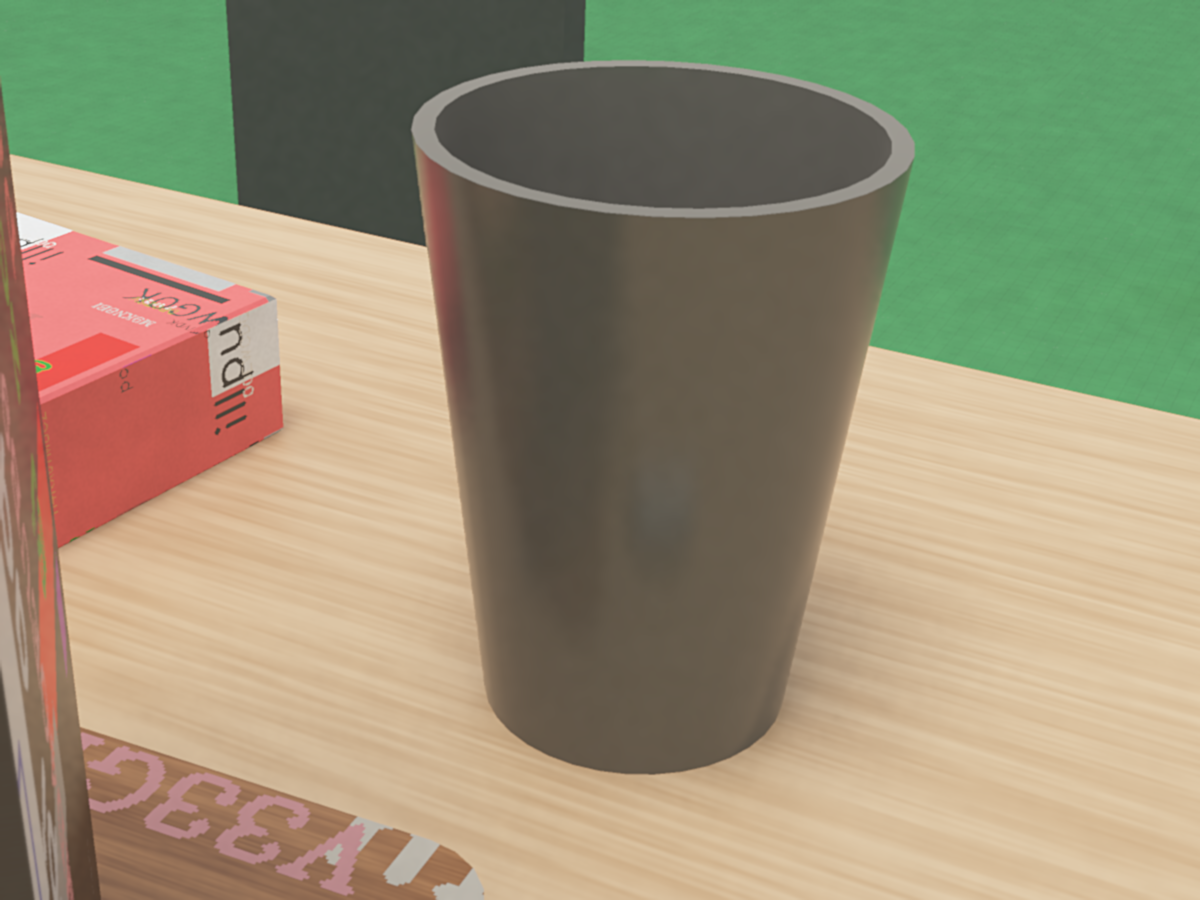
> What is the distance between the camera and the cup at (650, 383)?
A: 227 millimeters B: 478 millimeters
A
> In this image, which is closer: the point at (939, 386) or the point at (944, 275)?
A: the point at (939, 386) B: the point at (944, 275)
A
> What's the distance from my viewpoint to the point at (1029, 881)?
A: 168 millimeters B: 247 millimeters C: 364 millimeters
B
> If I drew a straight line from the point at (31, 240) to the point at (695, 776), how long would it be?
A: 186 millimeters B: 330 millimeters
A
> What's the 3D distance the cup at (650, 383) to the point at (944, 275)?
A: 2441 millimeters B: 1183 millimeters C: 5034 millimeters
A
